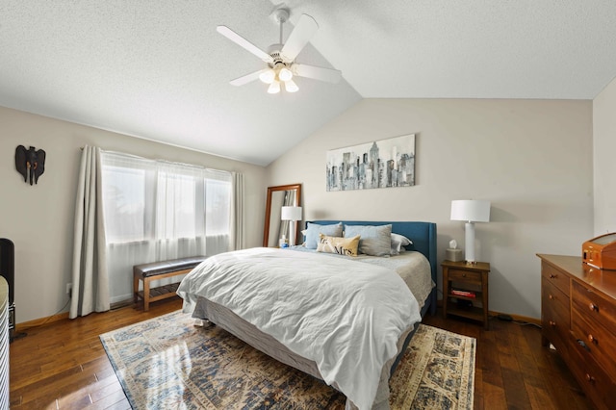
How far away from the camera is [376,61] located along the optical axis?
2.50 metres

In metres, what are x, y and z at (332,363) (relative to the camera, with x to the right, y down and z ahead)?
(0.13, 0.85, 1.26)

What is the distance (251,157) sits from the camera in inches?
180

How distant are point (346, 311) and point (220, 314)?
1368 mm

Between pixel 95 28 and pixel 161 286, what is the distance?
10.3 feet

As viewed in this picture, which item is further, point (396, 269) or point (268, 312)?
point (396, 269)

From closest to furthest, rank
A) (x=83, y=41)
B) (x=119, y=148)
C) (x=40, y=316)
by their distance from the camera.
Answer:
(x=83, y=41) → (x=40, y=316) → (x=119, y=148)

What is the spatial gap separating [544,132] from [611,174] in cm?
72

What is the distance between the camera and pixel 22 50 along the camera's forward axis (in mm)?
1928

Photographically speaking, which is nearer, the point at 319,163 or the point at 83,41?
the point at 83,41

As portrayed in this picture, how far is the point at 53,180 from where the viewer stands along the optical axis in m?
2.65

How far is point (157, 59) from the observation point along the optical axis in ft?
7.32

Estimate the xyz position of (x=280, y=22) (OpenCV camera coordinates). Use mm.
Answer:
(-249, -1656, 2137)

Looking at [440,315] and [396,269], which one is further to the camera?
[440,315]

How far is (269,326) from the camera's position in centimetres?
156

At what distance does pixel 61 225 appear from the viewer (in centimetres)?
269

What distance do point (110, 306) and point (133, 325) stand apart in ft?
2.57

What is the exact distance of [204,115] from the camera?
314 centimetres

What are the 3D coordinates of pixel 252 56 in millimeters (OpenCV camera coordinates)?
(-578, -1552, 2457)

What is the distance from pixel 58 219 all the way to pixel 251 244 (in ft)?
9.16

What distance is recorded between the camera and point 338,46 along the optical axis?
7.86 feet

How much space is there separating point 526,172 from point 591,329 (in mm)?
1798

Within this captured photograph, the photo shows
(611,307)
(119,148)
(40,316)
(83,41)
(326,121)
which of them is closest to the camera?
(611,307)
